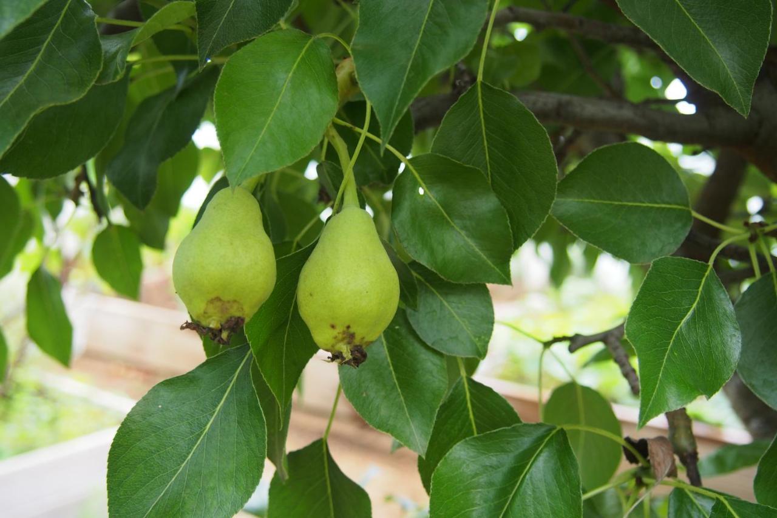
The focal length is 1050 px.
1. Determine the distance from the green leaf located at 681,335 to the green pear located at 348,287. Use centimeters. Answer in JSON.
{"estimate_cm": 15.1}
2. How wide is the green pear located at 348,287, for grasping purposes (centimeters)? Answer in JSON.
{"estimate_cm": 3.9}
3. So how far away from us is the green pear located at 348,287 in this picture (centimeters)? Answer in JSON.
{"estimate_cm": 40.0}
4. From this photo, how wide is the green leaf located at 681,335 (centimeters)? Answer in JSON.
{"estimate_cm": 4.9}
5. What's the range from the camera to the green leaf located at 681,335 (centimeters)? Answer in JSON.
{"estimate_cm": 45.0}
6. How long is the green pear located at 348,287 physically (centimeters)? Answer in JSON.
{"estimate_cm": 6.1}
